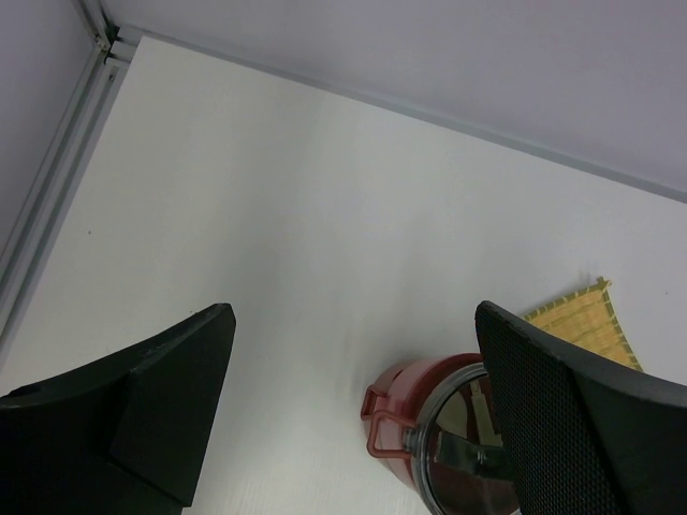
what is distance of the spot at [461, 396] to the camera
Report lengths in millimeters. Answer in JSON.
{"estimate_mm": 389}
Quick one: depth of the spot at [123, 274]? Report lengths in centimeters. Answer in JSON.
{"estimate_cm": 50.7}
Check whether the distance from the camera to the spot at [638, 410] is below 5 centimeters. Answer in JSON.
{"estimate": false}
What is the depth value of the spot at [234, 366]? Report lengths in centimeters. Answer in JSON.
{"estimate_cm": 50.7}
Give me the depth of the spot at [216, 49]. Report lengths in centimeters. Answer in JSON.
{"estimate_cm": 60.9}
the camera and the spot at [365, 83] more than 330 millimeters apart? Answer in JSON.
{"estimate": true}
